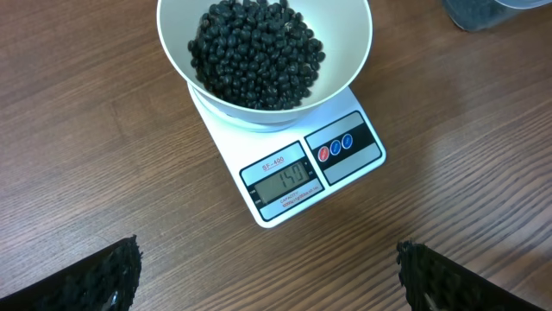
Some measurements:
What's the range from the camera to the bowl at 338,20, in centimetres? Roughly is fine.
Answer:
Its depth is about 26 cm.
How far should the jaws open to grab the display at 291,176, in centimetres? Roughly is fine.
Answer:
The display at 291,176: about 2 cm.
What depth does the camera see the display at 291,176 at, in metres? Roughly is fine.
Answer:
About 0.27 m from the camera.
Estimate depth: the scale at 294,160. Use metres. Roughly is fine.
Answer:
Around 0.28 m.
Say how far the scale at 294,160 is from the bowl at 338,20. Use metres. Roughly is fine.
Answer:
I'd say 0.14 m.
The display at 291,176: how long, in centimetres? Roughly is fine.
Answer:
5 cm.
